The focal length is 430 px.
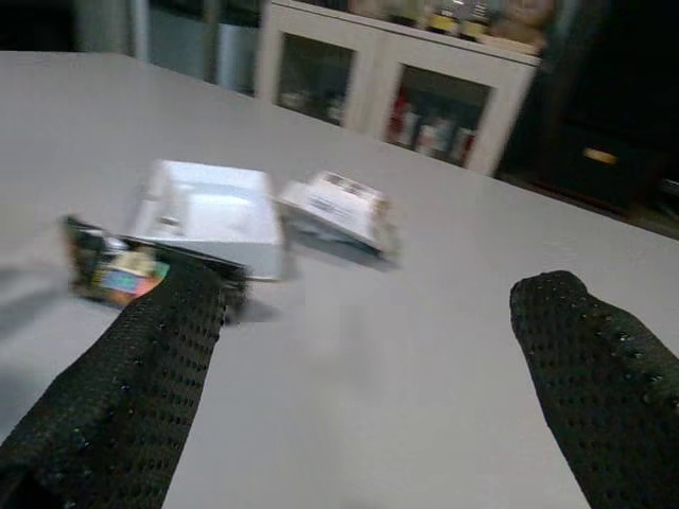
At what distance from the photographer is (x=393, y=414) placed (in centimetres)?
23.8

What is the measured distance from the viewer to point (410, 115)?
44.55 inches

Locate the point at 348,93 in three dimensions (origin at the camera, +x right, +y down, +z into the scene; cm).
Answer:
(3.0, -45.3, 121.1)

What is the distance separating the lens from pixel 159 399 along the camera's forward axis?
68 millimetres

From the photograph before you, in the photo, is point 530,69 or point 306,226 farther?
point 530,69

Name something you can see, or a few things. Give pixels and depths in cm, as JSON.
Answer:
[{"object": "wrapper", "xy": [111, 266], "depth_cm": 25.8}]

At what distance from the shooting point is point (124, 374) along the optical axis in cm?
6.1

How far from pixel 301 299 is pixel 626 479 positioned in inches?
10.17

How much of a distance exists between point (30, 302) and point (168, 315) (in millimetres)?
242

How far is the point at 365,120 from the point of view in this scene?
1116 millimetres

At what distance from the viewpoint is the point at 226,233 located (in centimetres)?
37.2

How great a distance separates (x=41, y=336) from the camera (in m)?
0.235

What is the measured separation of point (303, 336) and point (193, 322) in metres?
0.203

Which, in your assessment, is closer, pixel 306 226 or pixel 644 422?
pixel 644 422

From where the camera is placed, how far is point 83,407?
2.18 inches

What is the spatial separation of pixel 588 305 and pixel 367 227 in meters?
0.274

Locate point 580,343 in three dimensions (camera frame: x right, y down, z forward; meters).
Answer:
(0.044, 0.016, 0.076)

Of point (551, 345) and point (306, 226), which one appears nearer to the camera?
point (551, 345)
